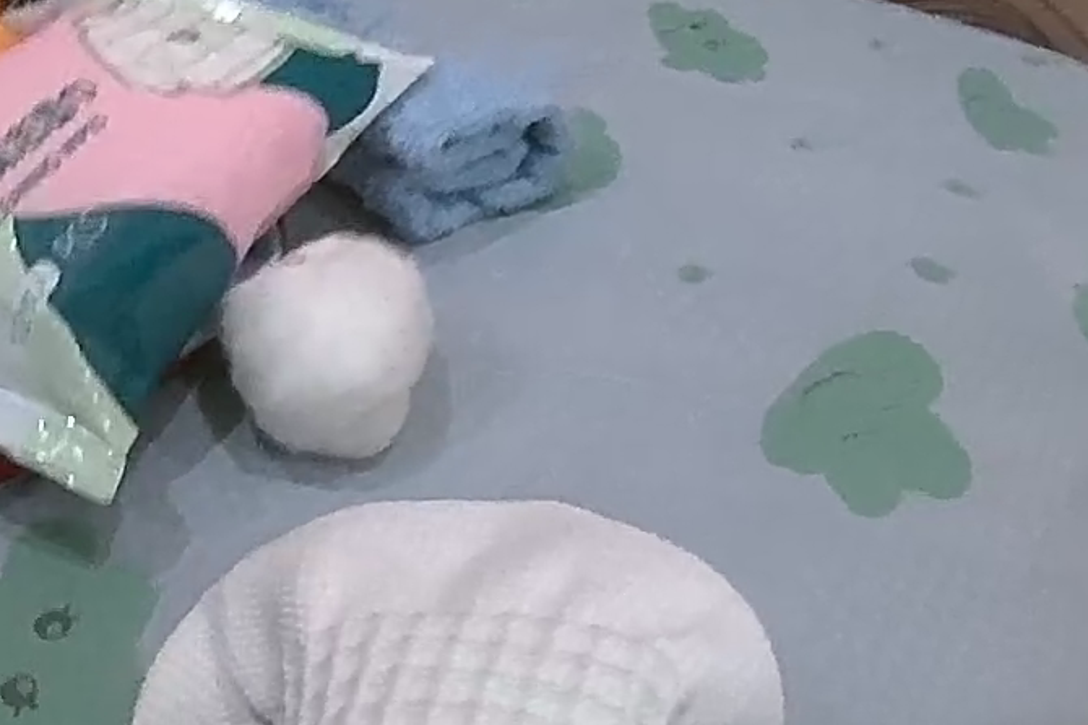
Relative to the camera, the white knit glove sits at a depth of 9.1 cm.
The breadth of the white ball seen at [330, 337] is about 3.7 cm.
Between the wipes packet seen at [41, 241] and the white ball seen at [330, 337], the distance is 5.3 cm.
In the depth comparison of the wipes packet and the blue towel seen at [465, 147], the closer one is the wipes packet.
